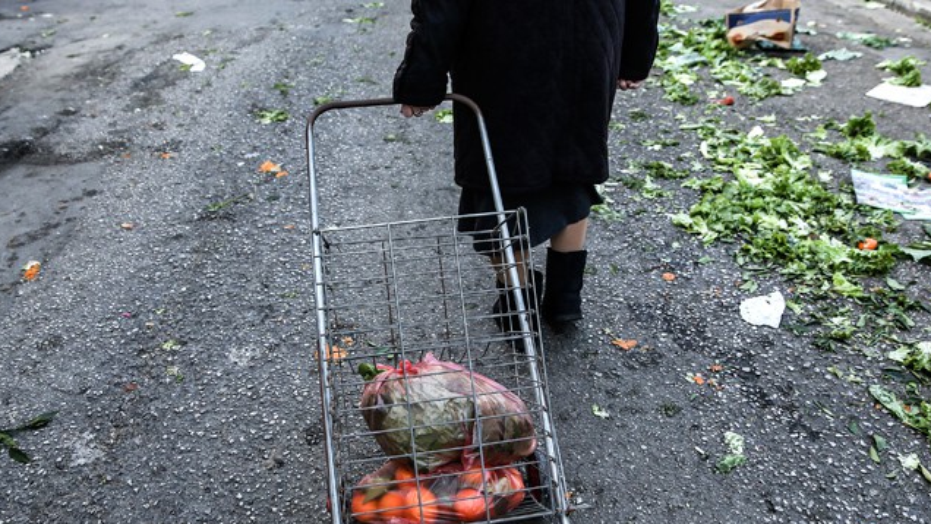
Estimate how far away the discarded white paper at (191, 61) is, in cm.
646.9
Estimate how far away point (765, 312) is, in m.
3.496
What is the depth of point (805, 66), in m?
6.336
